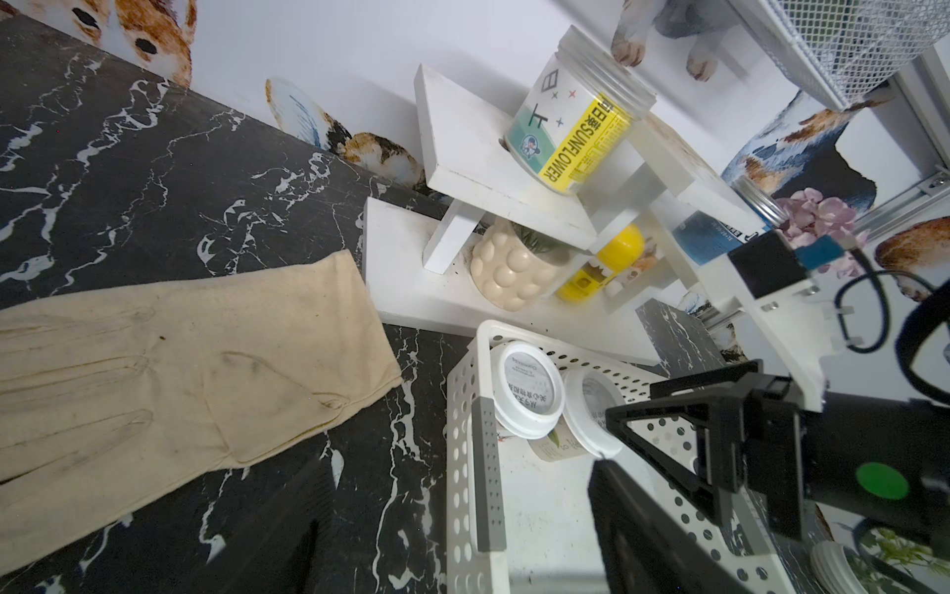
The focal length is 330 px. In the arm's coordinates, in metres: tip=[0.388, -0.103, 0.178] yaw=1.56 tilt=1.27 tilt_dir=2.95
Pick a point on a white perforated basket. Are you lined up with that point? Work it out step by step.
White perforated basket: at (476, 572)
Where the gripper would land if lowered straight down: (328, 554)
Gap right in the image ≈ 0.074 m
Gap up in the image ≈ -0.008 m
Image right, in the arm's axes = (cos(yaw), sin(yaw)) = (cos(1.56), sin(1.56)) = (0.011, 1.000)
Image up, in the arm's axes = (-sin(yaw), cos(yaw)) = (-1.000, 0.011)
Move = gap right × image right + gap up × image up = 0.074 × (0.011, 1.000) + (-0.008) × (-1.000, 0.011) = (0.009, 0.074) m
Goal = tip + move = (0.388, -0.103) + (0.009, 0.074) = (0.397, -0.029) m
Length of the move = √(0.009² + 0.074²) = 0.075 m
Lined up (within 0.02 m)? 0.075 ≥ 0.02, so no
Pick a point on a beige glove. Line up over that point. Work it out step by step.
Beige glove: at (163, 382)
Where the gripper would land if lowered straight down: (328, 554)
Gap right in the image ≈ -0.117 m
Gap up in the image ≈ 0.069 m
Image right, in the arm's axes = (cos(yaw), sin(yaw)) = (cos(1.56), sin(1.56)) = (0.011, 1.000)
Image up, in the arm's axes = (-sin(yaw), cos(yaw)) = (-1.000, 0.011)
Move = gap right × image right + gap up × image up = -0.117 × (0.011, 1.000) + 0.069 × (-1.000, 0.011) = (-0.070, -0.116) m
Goal = tip + move = (0.388, -0.103) + (-0.070, -0.116) = (0.318, -0.219) m
Length of the move = √((-0.070)² + (-0.116)²) = 0.135 m
Lined up before moving (within 0.02 m)? 0.135 ≥ 0.02, so no
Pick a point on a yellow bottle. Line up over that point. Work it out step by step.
Yellow bottle: at (621, 252)
Where the gripper would land if lowered straight down: (328, 554)
Gap right in the image ≈ 0.250 m
Gap up in the image ≈ 0.284 m
Image right, in the arm's axes = (cos(yaw), sin(yaw)) = (cos(1.56), sin(1.56)) = (0.011, 1.000)
Image up, in the arm's axes = (-sin(yaw), cos(yaw)) = (-1.000, 0.011)
Move = gap right × image right + gap up × image up = 0.250 × (0.011, 1.000) + 0.284 × (-1.000, 0.011) = (-0.281, 0.253) m
Goal = tip + move = (0.388, -0.103) + (-0.281, 0.253) = (0.107, 0.150) m
Length of the move = √((-0.281)² + 0.253²) = 0.378 m
Lined up before moving (within 0.02 m)? 0.378 ≥ 0.02, so no
